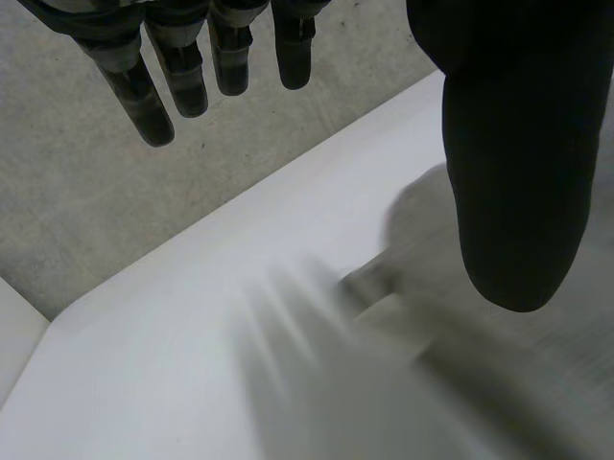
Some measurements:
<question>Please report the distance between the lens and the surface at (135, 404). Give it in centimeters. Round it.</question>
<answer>Maybe 31 cm.</answer>
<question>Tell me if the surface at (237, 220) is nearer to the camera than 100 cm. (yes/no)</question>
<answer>yes</answer>
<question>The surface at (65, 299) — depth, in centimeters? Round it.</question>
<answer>The camera is 60 cm from the surface at (65, 299).</answer>
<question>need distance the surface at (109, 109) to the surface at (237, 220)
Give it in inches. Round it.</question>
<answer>The distance is about 10 in.</answer>
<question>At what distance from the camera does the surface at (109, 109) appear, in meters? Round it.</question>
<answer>It's about 0.55 m away.</answer>
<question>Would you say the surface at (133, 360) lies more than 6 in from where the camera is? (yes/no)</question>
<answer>yes</answer>
